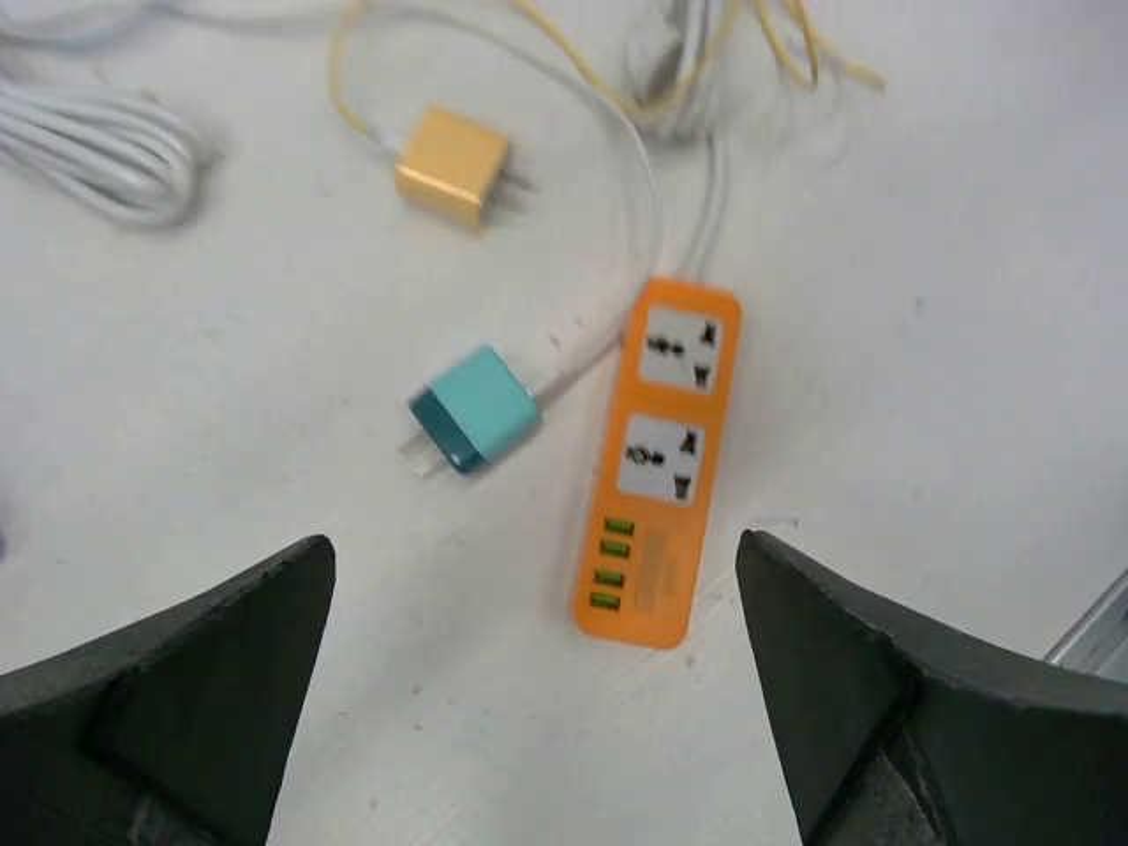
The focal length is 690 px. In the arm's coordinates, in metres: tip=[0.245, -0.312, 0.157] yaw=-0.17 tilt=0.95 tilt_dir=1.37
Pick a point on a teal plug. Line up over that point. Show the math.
Teal plug: at (473, 411)
Where the gripper would land: (537, 522)
Gap right in the image ≈ -0.027 m
Gap up in the image ≈ 0.046 m
Image right, in the arm's axes = (cos(yaw), sin(yaw)) = (cos(-0.17), sin(-0.17)) = (0.986, -0.169)
Image up, in the arm's axes = (-sin(yaw), cos(yaw)) = (0.169, 0.986)
Move = gap right × image right + gap up × image up = -0.027 × (0.986, -0.169) + 0.046 × (0.169, 0.986) = (-0.019, 0.050) m
Goal = tip + move = (0.245, -0.312) + (-0.019, 0.050) = (0.226, -0.262) m
Length of the move = √((-0.019)² + 0.050²) = 0.053 m
Lined up already (within 0.02 m)? 0.053 ≥ 0.02, so no
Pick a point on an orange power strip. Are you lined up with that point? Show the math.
Orange power strip: at (661, 462)
Where the gripper would land: (537, 522)
Gap right in the image ≈ 0.051 m
Gap up in the image ≈ 0.025 m
Image right, in the arm's axes = (cos(yaw), sin(yaw)) = (cos(-0.17), sin(-0.17)) = (0.986, -0.169)
Image up, in the arm's axes = (-sin(yaw), cos(yaw)) = (0.169, 0.986)
Move = gap right × image right + gap up × image up = 0.051 × (0.986, -0.169) + 0.025 × (0.169, 0.986) = (0.055, 0.016) m
Goal = tip + move = (0.245, -0.312) + (0.055, 0.016) = (0.300, -0.296) m
Length of the move = √(0.055² + 0.016²) = 0.057 m
Lined up (within 0.02 m)? 0.057 ≥ 0.02, so no
